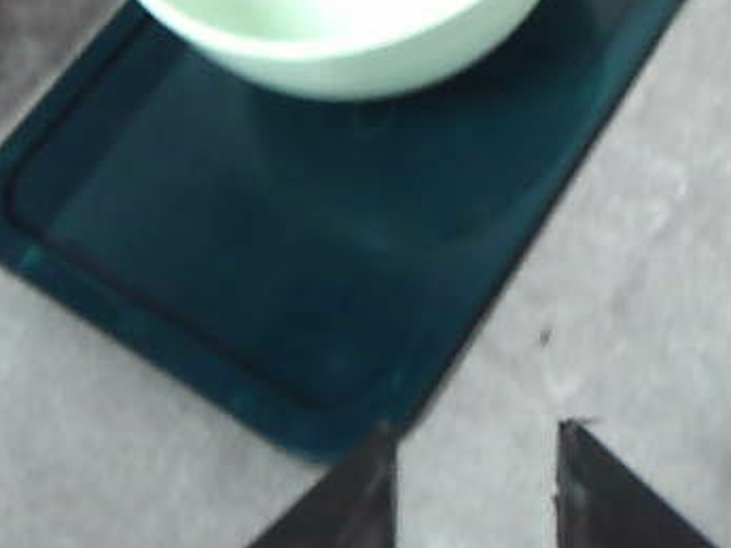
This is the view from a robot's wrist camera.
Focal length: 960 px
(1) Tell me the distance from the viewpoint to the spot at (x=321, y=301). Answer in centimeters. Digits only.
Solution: 27.0
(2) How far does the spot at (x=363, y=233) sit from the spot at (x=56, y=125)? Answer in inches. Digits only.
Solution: 4.4
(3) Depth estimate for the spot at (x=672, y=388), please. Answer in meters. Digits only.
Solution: 0.239
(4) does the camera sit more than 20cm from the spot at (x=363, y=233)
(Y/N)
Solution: Y
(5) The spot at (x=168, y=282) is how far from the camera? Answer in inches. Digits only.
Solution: 11.2
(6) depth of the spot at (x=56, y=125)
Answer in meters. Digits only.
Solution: 0.317
